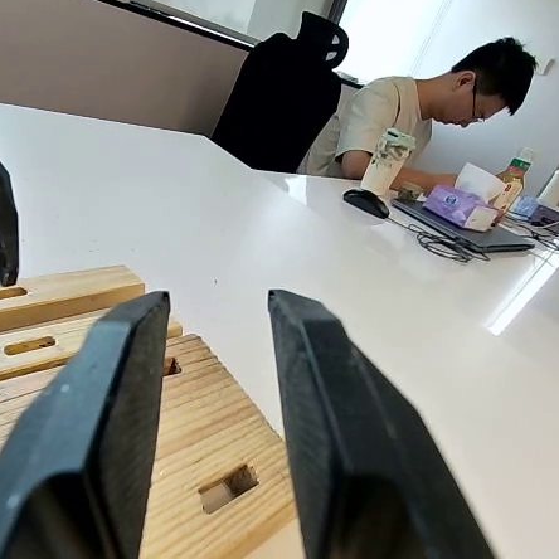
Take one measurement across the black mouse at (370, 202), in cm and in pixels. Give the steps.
True size ≈ 8.1 cm
Edges: (347, 191), (389, 212)
Apparent size = sqrt((389 - 347)^2 + (212 - 191)^2) = 47 px
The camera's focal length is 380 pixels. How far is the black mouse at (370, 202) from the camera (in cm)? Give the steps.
Depth = focal length * true size / apparent size = 380 * 8.1 / 47 = 65.5 cm
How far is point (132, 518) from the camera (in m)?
0.067
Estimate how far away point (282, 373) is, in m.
0.082
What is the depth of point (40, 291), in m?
0.227
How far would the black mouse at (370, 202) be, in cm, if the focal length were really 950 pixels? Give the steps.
Depth = focal length * true size / apparent size = 950 * 8.1 / 47 = 163.7 cm
